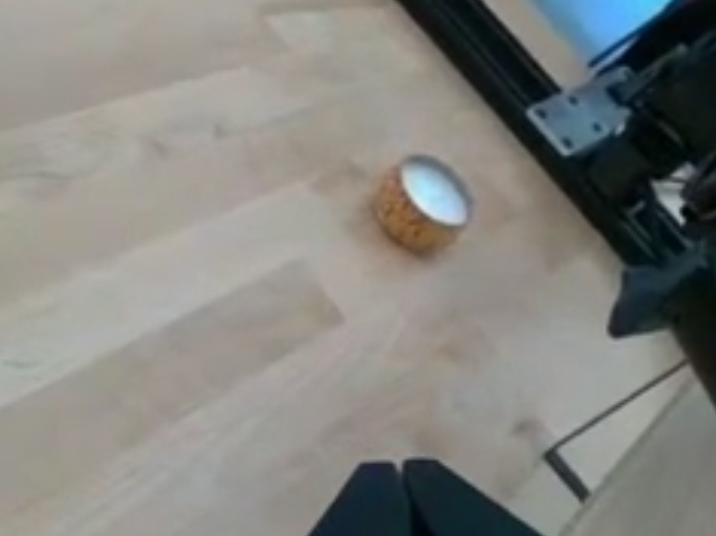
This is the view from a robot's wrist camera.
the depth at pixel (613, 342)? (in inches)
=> 28.6 in
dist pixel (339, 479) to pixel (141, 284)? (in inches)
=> 5.9 in
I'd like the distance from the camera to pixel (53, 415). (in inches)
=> 18.0 in
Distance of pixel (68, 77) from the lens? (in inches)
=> 23.2 in
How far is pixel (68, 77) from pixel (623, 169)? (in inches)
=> 17.1 in
